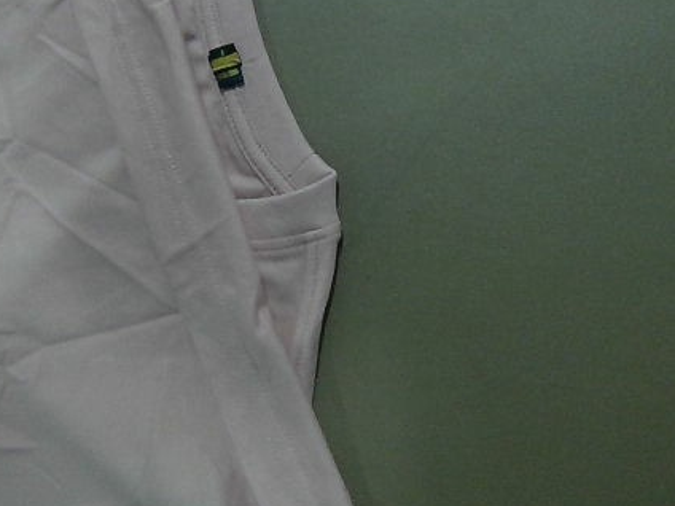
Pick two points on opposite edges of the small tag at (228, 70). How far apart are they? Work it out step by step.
True size ≈ 1.8 cm
Opposite edges: (220, 46), (234, 87)
Apparent size = √((234 - 220)² + (87 - 46)²) = 43 px
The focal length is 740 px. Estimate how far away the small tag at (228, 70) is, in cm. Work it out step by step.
Depth = focal length · true size / apparent size = 740 · 1.8 / 43 = 31.0 cm
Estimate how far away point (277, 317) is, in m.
0.279
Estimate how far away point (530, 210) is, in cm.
26.7
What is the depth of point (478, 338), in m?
0.265
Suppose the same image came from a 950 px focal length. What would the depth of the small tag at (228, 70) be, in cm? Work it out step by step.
Depth = focal length · true size / apparent size = 950 · 1.8 / 43 = 39.8 cm
